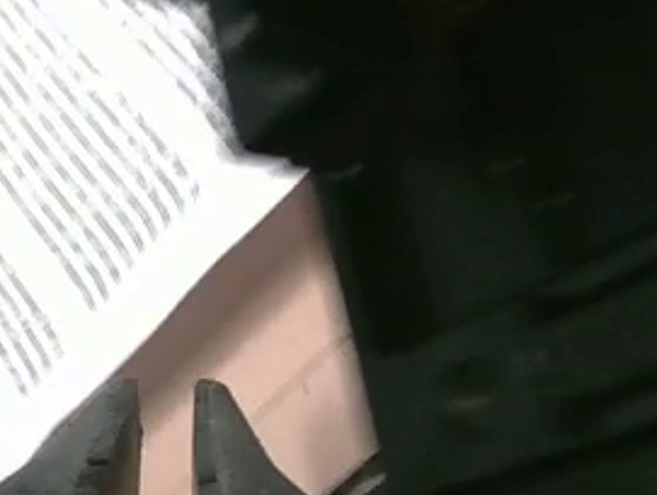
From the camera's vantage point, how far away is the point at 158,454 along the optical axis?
7.53 inches

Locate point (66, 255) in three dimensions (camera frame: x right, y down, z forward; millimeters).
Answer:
(-60, 2, 215)

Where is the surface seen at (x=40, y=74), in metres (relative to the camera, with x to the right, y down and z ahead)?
(-0.072, -0.044, 0.234)

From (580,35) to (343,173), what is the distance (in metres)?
0.01

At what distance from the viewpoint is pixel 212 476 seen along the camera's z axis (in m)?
0.10

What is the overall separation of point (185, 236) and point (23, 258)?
0.04 meters

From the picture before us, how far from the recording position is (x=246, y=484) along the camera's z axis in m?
0.10

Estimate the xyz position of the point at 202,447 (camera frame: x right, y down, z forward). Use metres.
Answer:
(-0.015, 0.023, 0.110)

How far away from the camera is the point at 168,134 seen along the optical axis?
21.3 cm

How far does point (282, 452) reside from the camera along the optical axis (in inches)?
7.17

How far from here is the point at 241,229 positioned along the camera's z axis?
19.9cm

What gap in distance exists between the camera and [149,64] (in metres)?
0.22

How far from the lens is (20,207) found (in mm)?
224

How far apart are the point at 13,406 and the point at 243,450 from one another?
117 mm

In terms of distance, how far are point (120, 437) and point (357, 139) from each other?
0.254ft

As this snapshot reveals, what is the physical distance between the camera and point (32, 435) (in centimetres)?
20.4
